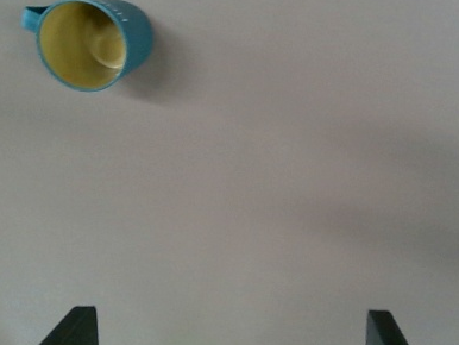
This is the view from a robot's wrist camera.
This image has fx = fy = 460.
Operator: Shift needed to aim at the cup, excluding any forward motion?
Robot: Left: 17.4 cm, up: 13.7 cm
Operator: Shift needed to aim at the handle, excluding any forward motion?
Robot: Left: 20.2 cm, up: 15.6 cm
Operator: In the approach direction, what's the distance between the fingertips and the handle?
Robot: 27.8 cm
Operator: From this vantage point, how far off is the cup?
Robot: 49.7 cm
